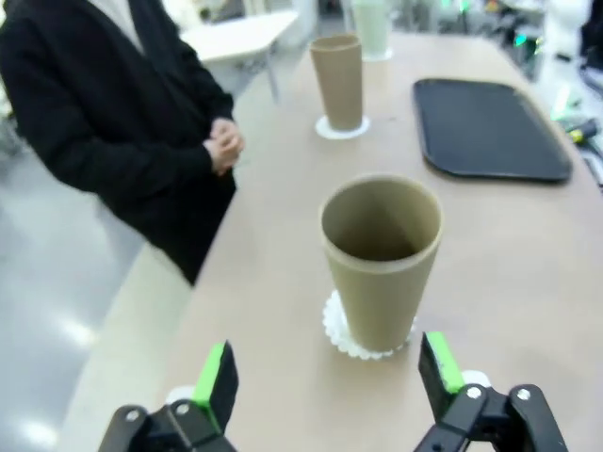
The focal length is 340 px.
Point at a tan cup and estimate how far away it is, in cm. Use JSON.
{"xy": [382, 220], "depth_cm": 28.1}
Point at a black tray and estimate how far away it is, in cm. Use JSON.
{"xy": [484, 131], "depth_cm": 53.3}
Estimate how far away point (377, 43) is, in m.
0.784
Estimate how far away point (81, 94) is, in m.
0.436
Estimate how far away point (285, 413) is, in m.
0.303
